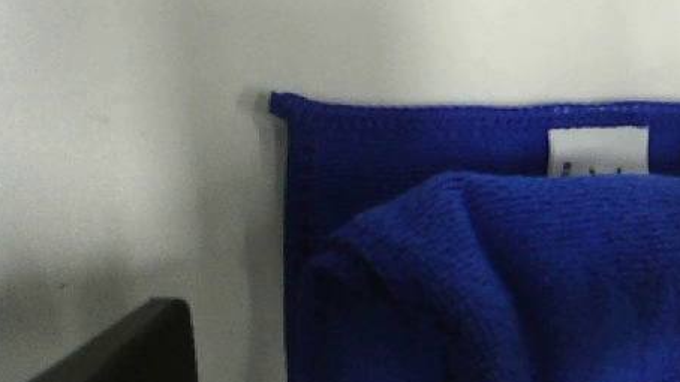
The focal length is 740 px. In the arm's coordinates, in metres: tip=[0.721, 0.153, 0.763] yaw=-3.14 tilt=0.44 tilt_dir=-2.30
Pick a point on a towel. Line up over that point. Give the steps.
Towel: pixel (568, 322)
Spot straight below the gripper: (435, 343)
Error right in the image ≈ 0.023 m
Error up in the image ≈ 0.003 m
Image right, in the arm's axes = (cos(yaw), sin(yaw)) = (cos(-3.14), sin(-3.14)) = (-1.000, -0.002)
Image up, in the arm's axes = (-sin(yaw), cos(yaw)) = (0.002, -1.000)
Move = error right × image right + error up × image up = 0.023 × (-1.000, -0.002) + 0.003 × (0.002, -1.000) = (-0.023, -0.003) m
Goal = tip + move = (0.721, 0.153) + (-0.023, -0.003) = (0.698, 0.150) m
Length of the move = √((-0.023)² + (-0.003)²) = 0.023 m
Lined up already (within 0.02 m)? 0.023 ≥ 0.02, so no
